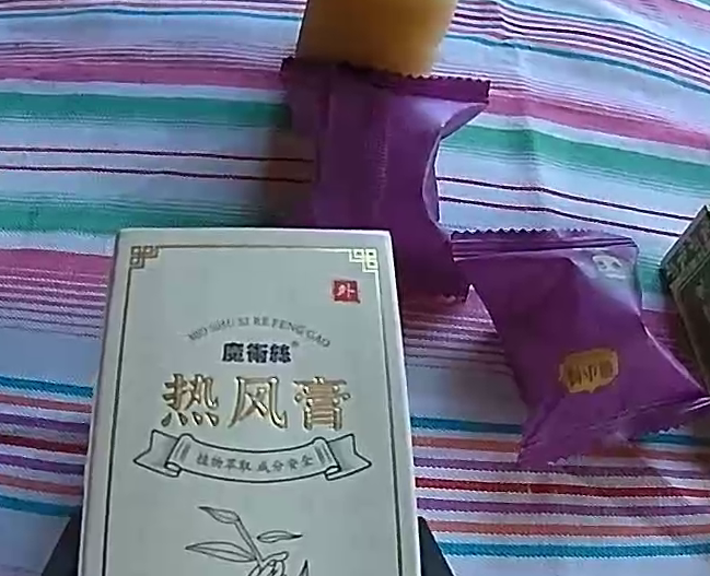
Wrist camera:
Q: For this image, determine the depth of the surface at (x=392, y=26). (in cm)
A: 16.0
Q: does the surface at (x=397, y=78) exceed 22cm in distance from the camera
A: no
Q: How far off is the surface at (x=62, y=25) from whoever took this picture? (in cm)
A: 22.1
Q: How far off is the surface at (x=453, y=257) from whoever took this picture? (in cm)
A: 16.9
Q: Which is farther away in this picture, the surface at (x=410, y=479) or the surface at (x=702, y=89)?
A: surface at (x=702, y=89)
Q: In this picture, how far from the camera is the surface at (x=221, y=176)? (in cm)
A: 19.3
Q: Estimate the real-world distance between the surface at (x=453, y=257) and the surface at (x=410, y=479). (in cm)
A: 7.9
